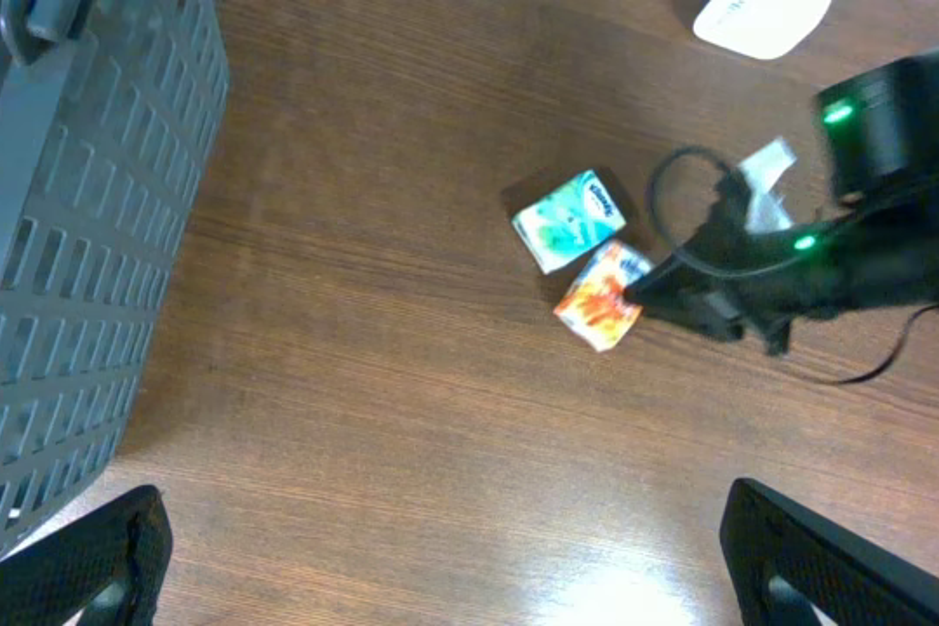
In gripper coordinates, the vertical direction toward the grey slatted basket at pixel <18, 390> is down.
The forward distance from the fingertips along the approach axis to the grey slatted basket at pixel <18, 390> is 0.128 metres.
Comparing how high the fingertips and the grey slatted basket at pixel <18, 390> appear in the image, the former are lower.
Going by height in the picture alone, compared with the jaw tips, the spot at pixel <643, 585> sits lower.
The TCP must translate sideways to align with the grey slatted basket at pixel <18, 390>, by 0.183 metres left.
